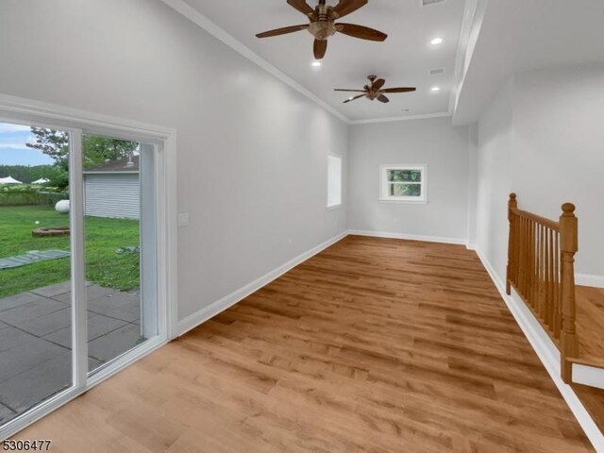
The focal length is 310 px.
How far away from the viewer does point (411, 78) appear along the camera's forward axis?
4.80m

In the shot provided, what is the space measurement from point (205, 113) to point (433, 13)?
2.42 metres

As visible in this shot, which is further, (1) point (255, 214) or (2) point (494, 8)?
(1) point (255, 214)

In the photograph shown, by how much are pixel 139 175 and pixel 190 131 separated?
0.62 meters

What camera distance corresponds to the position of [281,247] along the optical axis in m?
4.88

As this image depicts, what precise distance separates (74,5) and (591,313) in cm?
473

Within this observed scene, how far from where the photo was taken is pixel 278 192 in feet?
15.4

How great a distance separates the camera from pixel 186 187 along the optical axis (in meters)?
2.94

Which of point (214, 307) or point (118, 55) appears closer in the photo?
point (118, 55)

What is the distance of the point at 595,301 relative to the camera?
10.1ft

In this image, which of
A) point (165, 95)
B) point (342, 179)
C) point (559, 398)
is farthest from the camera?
point (342, 179)

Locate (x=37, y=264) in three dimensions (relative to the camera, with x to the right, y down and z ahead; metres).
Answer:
(-1.71, 0.25, 1.99)

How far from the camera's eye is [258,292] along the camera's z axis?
4113mm

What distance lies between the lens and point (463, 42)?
11.4 feet

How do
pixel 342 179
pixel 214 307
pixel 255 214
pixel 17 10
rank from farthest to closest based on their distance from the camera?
pixel 342 179
pixel 255 214
pixel 214 307
pixel 17 10

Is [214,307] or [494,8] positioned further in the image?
[214,307]

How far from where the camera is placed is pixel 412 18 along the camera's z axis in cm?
305

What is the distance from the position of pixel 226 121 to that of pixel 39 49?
176 centimetres

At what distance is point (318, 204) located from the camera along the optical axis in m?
6.32

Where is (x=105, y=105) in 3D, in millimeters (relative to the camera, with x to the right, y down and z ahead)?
(-1400, -863, 2193)

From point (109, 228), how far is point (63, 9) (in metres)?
1.48

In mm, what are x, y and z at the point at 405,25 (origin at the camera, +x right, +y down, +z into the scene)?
(1075, -2085, 3205)

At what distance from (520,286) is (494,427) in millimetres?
1887
